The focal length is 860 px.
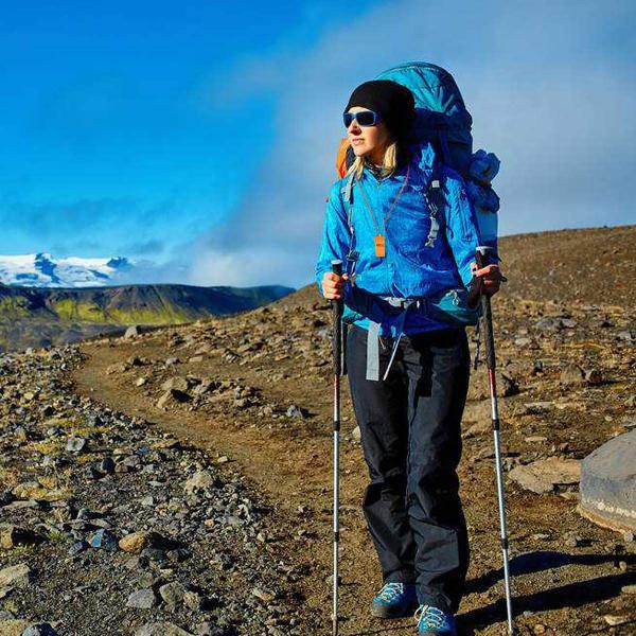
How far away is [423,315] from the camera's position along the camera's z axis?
5.28 m

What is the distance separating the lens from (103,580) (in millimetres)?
6414

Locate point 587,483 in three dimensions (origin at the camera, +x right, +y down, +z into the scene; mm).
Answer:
(2345, 1442, 7477)

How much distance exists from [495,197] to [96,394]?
12.7 m

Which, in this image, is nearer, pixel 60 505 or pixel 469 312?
pixel 469 312

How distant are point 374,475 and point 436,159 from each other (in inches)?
80.8

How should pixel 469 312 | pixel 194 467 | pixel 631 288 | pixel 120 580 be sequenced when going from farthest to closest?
pixel 631 288 > pixel 194 467 > pixel 120 580 > pixel 469 312

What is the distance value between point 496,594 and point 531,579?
341 mm

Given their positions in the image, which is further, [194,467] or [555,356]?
[555,356]

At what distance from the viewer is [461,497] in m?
8.48

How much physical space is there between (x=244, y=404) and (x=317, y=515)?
596cm

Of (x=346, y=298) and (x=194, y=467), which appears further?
(x=194, y=467)

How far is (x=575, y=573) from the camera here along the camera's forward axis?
6.13m

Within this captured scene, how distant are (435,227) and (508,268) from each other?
33.1 m

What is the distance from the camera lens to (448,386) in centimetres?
523

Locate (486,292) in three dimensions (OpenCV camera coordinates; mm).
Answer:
(1002, -155, 5129)

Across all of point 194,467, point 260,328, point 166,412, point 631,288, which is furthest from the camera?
point 631,288

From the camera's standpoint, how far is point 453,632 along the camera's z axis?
514 cm

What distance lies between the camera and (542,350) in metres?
16.0

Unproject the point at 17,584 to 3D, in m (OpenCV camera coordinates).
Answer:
(-2.23, 1.97, 6.37)

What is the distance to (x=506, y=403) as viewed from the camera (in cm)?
1223

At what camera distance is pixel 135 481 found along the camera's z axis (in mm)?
9664

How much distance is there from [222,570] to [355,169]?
3.32 m
